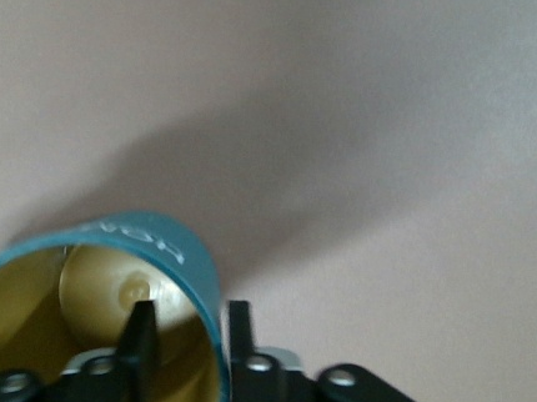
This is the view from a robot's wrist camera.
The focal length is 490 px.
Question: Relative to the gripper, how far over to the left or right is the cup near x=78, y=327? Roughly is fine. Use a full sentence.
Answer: The side offset from the fingertips to the cup near x=78, y=327 works out to 0.05 m left.

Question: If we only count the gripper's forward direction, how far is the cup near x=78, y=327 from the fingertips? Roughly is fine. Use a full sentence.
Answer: The remaining forward travel before the fingers are even with the cup near x=78, y=327 is 0.04 m.

